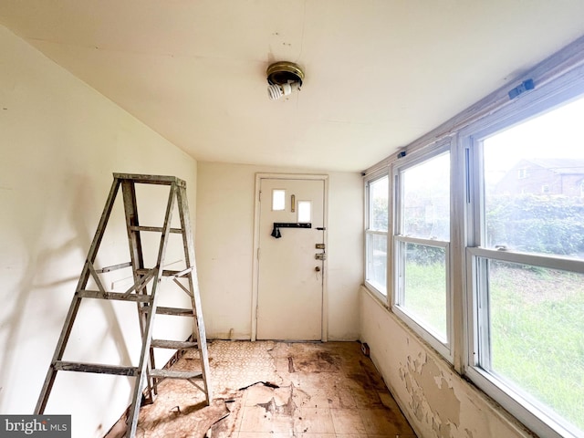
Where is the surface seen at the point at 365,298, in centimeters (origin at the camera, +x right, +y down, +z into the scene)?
(88, 95, 262)

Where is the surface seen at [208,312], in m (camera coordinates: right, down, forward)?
(-1.01, 1.13, 2.65)

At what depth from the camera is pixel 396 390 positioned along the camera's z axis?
1.81 meters

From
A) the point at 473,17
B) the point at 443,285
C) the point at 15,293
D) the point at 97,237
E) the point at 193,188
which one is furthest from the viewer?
the point at 193,188

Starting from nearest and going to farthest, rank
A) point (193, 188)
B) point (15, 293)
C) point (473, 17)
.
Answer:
1. point (473, 17)
2. point (15, 293)
3. point (193, 188)

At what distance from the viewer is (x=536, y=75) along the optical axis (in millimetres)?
913

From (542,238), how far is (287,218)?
2.15 m

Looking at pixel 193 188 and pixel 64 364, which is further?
pixel 193 188

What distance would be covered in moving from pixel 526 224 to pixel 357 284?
2.00 metres

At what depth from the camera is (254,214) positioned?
2.72m

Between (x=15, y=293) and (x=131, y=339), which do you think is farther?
(x=131, y=339)

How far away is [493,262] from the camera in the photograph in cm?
114

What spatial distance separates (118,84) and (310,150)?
1443mm

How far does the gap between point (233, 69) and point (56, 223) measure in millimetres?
1120

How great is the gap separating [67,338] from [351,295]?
256 cm

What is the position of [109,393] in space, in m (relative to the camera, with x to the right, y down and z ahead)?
(-1.17, 1.12, 1.40)

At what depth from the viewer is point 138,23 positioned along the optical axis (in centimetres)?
76

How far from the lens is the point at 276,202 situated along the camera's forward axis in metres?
2.75

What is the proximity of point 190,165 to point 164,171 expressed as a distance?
545 millimetres

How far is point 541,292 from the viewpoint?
3.00 feet

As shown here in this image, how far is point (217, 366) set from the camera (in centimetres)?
217

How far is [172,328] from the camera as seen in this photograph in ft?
7.22

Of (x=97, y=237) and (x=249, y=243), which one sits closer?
(x=97, y=237)
